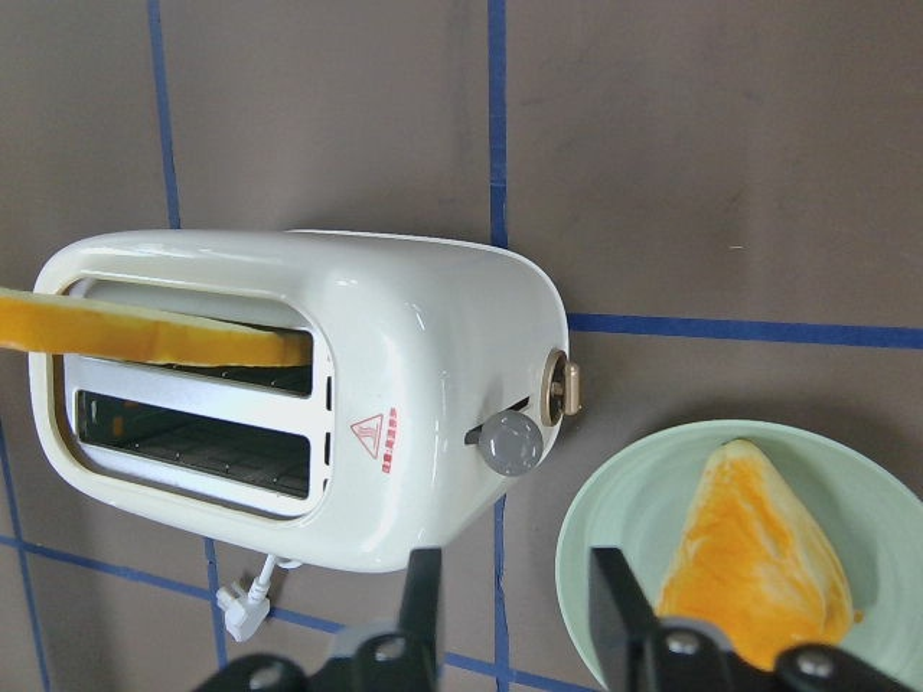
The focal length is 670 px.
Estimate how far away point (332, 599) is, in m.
0.49
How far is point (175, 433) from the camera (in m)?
0.33
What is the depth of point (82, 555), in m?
0.60
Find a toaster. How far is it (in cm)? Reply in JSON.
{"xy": [351, 460], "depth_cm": 24.7}
